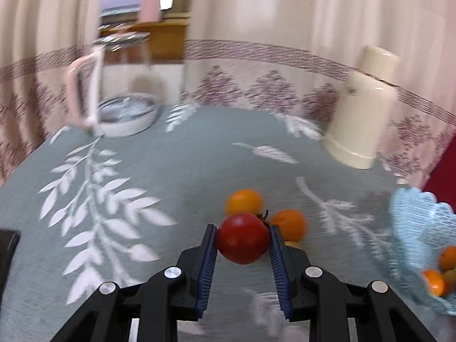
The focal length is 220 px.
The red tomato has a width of 1.1 inches.
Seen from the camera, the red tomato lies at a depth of 4.3 inches.
